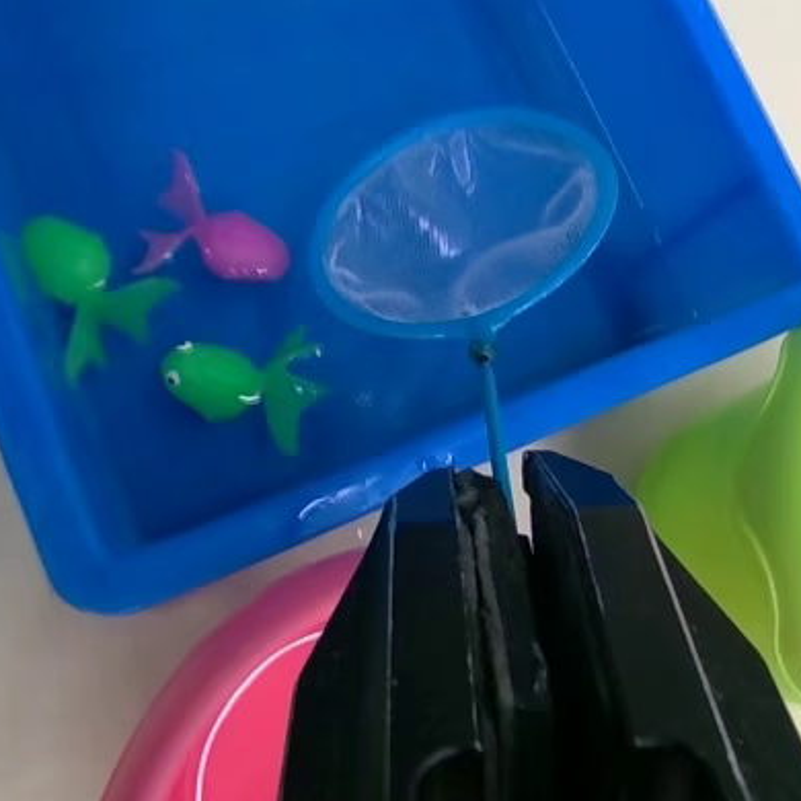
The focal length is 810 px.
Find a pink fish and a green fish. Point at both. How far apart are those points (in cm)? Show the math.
Pink fish: pixel (239, 249), depth ≈ 21.1 cm
Green fish: pixel (212, 380), depth ≈ 19.8 cm
Gap across the image ≈ 3.5 cm
Depth gap = 21.1 − 19.8 = 1.3 cm
Distance = √(gap across the image² + depth gap²) = √(3.5² + 1.3²) = 3.7 cm
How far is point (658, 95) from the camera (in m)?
0.23
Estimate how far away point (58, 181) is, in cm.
21.2
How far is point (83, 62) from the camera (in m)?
0.22
